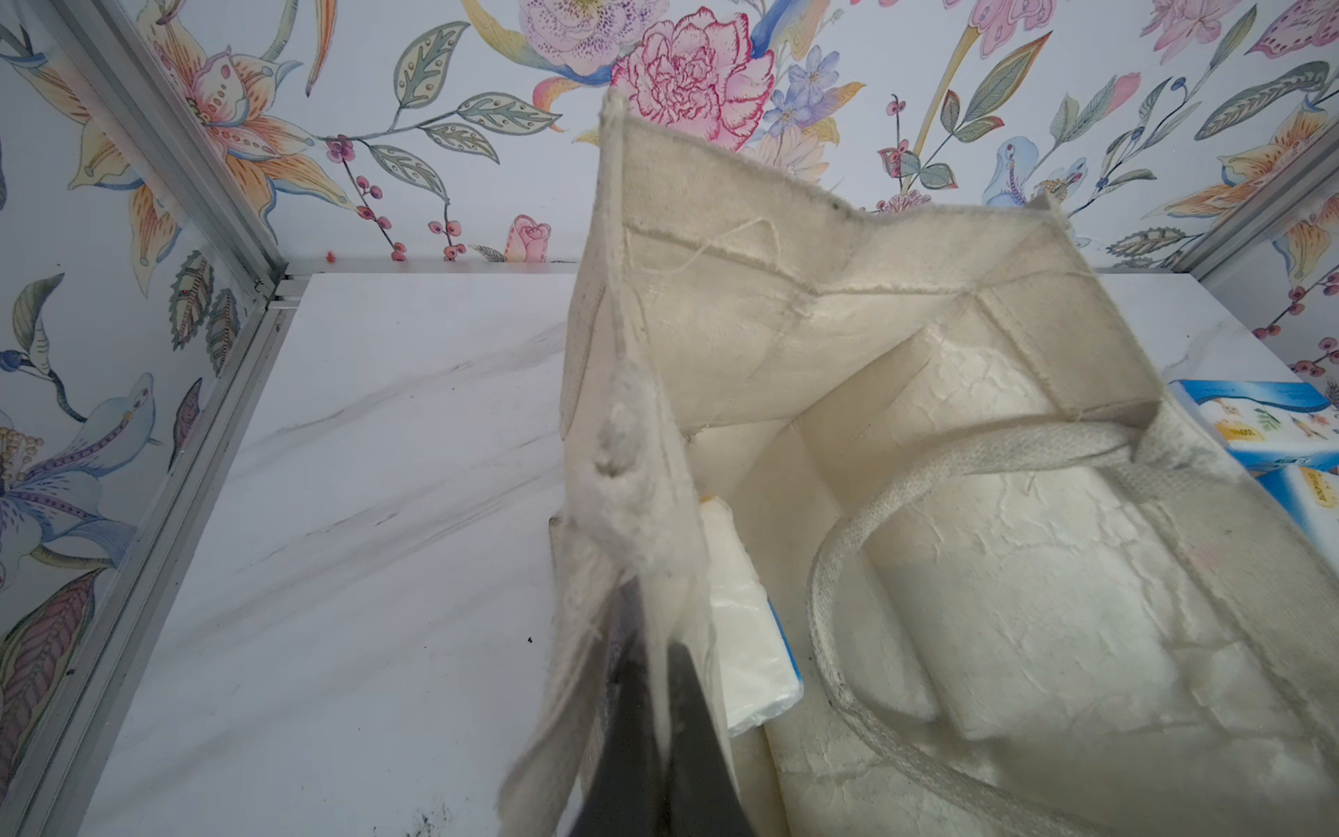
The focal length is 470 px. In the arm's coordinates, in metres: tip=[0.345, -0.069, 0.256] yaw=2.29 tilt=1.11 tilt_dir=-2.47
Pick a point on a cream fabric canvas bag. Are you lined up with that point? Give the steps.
Cream fabric canvas bag: pixel (761, 326)
Where the gripper would land if lowered vertically: (621, 745)
Error right in the image ≈ 0.039 m
Error up in the image ≈ 0.113 m
Image right, in the arm's axes = (cos(yaw), sin(yaw)) = (cos(2.29), sin(2.29)) = (-0.659, 0.752)
Image up, in the arm's axes = (-sin(yaw), cos(yaw)) = (-0.752, -0.659)
Move = error right × image right + error up × image up = 0.039 × (-0.659, 0.752) + 0.113 × (-0.752, -0.659) = (-0.111, -0.045) m
Target = tip + move = (0.345, -0.069) + (-0.111, -0.045) = (0.234, -0.114) m
Length of the move = √((-0.111)² + (-0.045)²) = 0.120 m
Lined up (within 0.02 m)? 0.120 ≥ 0.02, so no
